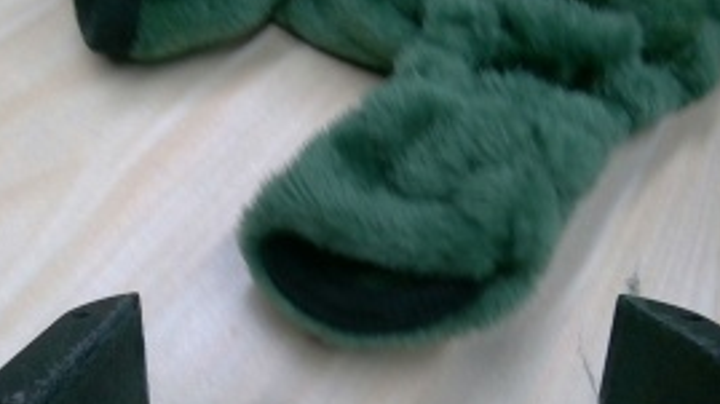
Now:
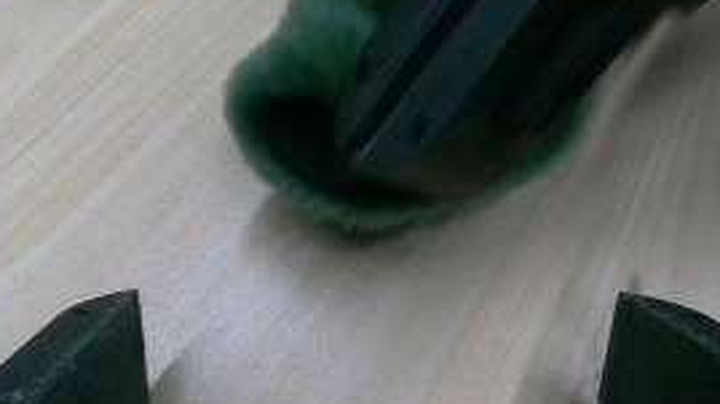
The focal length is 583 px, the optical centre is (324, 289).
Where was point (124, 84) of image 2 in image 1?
[183, 207]
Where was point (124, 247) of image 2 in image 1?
[188, 376]
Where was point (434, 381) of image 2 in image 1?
out of view
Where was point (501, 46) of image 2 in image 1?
moved
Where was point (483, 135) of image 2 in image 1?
moved
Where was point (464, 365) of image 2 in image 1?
out of view
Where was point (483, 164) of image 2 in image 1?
moved
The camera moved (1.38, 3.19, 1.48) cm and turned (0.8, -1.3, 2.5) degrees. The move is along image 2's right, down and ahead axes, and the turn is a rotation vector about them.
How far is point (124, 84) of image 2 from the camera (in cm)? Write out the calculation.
In image 1: (183, 207)
Lens distortion: small
With the camera's turn undone = (183, 207) rotated by (-0.8, 1.3, -2.5) degrees = (194, 222)
Parallax in y = 222 - 84 = 138 px
Pixels from centre = 222 - 289 = -67 px
Depth = (focal length * move down - pixels from centre * move ahead) / parallax = (583 * 3.19 - (-67) * 1.48) / 138 = (1859.77 - (-99.16)) / 138 = 1958.93 / 138 = 14.2 cm
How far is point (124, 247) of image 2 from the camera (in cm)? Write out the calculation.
In image 1: (188, 376)
Lens distortion: small
With the camera's turn undone = (188, 376) rotated by (-0.8, 1.3, -2.5) degrees = (206, 389)
Parallax in y = 389 - 247 = 142 px
Pixels from centre = 389 - 289 = 100 px
Depth = (focal length * move down - pixels from centre * move ahead) / parallax = (583 * 3.19 - 100 * 1.48) / 142 = (1859.77 - 148) / 142 = 1711.77 / 142 = 12.1 cm
